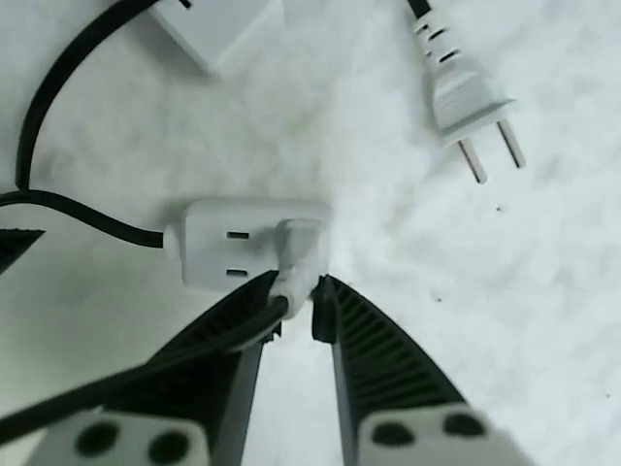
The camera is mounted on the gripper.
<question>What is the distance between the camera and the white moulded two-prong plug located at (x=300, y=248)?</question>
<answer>Looks like 5.1 in.</answer>
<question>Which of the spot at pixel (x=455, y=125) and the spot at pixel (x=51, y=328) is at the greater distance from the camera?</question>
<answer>The spot at pixel (x=51, y=328) lies farther out.</answer>
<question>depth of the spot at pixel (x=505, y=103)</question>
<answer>Approximately 4.8 in.</answer>
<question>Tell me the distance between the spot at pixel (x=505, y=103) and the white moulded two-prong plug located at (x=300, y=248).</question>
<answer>Somewhere around 2.7 in.</answer>
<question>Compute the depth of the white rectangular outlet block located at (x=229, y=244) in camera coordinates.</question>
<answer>Roughly 5.8 in.</answer>
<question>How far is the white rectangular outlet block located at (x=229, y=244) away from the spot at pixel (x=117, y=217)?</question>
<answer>roughly 1.6 in</answer>
